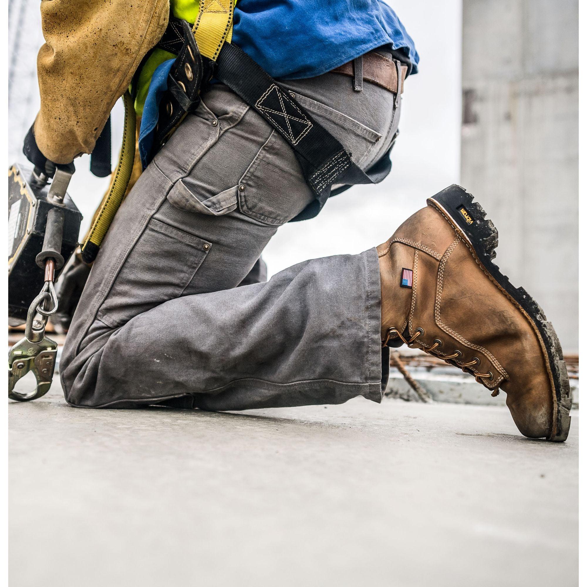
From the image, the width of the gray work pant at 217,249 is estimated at 46cm.
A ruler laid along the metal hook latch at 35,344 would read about 17cm.
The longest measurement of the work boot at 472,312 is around 28cm.
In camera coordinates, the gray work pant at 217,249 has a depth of 84cm.
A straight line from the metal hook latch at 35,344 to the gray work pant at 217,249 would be 24cm long.
